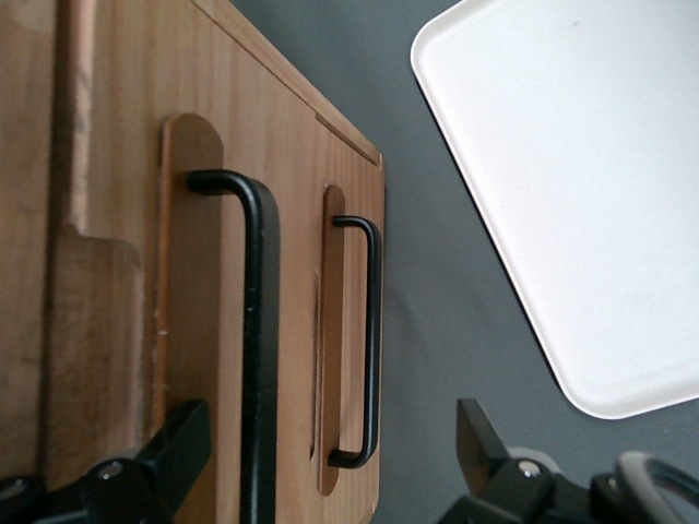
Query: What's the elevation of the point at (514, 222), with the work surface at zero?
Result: 0.0 centimetres
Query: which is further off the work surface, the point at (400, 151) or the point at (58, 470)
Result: The point at (58, 470)
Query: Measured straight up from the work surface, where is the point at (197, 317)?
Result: 27.9 centimetres
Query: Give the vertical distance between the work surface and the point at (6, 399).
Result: 33.4 centimetres
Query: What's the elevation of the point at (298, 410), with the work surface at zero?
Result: 18.0 centimetres
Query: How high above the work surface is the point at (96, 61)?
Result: 31.7 centimetres
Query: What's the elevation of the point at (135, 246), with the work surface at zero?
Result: 30.2 centimetres
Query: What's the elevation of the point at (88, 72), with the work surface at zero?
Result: 31.9 centimetres
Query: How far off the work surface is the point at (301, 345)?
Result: 17.7 centimetres
